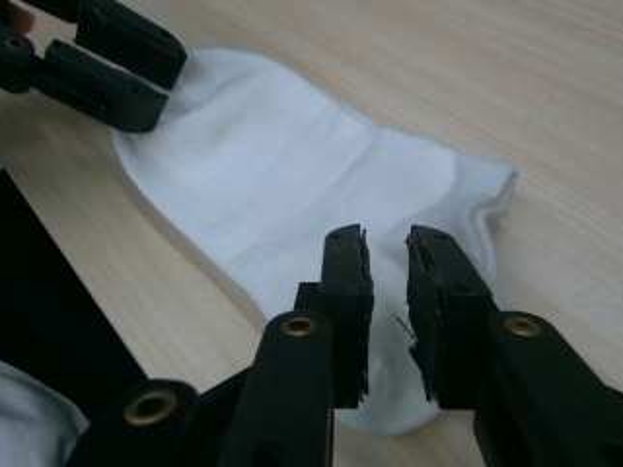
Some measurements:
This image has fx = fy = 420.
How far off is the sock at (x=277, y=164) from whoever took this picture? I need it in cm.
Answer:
17.5 centimetres
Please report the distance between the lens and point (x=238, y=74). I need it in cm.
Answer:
19.6 centimetres
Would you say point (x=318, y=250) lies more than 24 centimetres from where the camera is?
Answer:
nope
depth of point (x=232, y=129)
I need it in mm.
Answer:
187 millimetres
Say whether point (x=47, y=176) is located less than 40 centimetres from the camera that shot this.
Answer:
yep
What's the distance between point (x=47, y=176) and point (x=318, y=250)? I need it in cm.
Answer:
14.9 centimetres
